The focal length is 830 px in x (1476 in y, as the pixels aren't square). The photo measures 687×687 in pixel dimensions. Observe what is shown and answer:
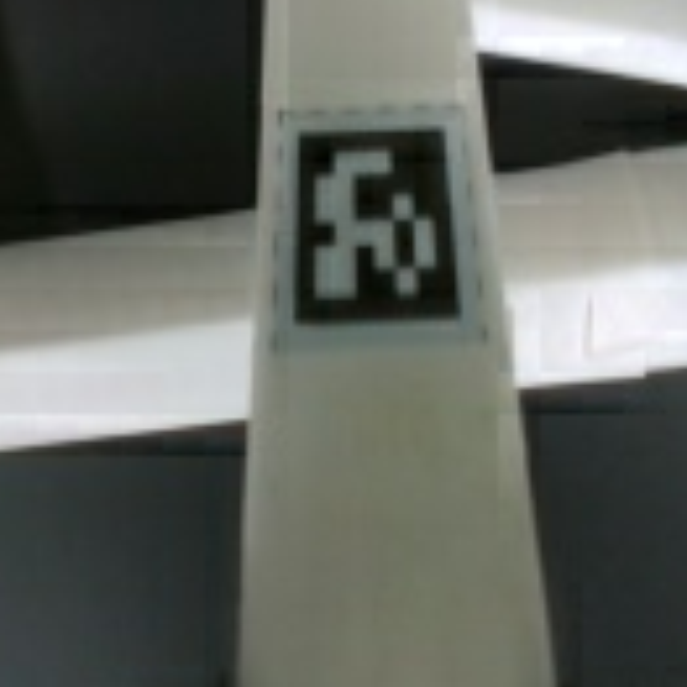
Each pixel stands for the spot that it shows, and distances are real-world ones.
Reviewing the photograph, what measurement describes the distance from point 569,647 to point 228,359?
0.16 meters

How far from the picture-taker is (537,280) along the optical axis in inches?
8.52

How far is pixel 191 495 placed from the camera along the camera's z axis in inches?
11.44

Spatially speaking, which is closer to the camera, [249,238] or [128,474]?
[249,238]

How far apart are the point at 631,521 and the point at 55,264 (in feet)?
0.65

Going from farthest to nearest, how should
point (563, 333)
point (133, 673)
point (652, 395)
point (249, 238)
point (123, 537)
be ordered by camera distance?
1. point (133, 673)
2. point (123, 537)
3. point (652, 395)
4. point (249, 238)
5. point (563, 333)

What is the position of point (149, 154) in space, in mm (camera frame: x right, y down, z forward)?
(-57, -31, 240)

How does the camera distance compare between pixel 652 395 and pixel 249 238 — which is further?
pixel 652 395

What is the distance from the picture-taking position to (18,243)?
25.3 centimetres

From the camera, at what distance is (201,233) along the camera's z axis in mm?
245

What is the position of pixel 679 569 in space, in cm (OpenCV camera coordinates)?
(11.9, 4.5, 29.7)

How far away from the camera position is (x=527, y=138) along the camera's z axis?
0.769ft

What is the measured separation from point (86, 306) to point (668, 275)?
0.520 ft

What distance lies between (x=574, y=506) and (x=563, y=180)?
0.264ft

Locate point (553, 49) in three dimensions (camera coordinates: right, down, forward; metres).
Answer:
(0.049, -0.039, 0.194)

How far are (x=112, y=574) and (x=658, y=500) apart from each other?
19.5 cm

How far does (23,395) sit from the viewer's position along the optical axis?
0.23 meters

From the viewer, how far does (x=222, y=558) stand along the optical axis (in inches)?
11.89

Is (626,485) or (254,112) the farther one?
(626,485)

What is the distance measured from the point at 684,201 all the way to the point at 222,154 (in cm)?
12.8

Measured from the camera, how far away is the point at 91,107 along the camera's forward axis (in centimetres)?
23.5

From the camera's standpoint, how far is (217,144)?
23.8 centimetres

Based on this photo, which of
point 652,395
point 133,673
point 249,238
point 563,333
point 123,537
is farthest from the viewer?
point 133,673
